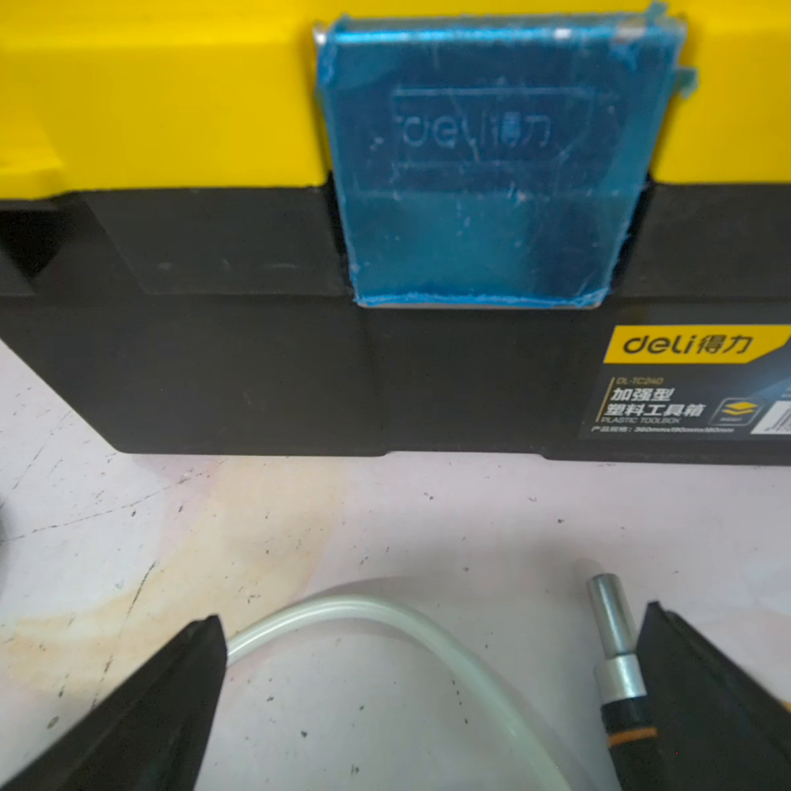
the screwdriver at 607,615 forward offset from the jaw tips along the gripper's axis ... 3.9 cm.
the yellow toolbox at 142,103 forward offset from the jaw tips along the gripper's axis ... 3.5 cm.
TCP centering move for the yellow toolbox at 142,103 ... Left: 5.5 cm; up: 9.5 cm.
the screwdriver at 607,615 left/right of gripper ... Right.
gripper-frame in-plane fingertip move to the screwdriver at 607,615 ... Right: 6.0 cm; down: 4.3 cm.
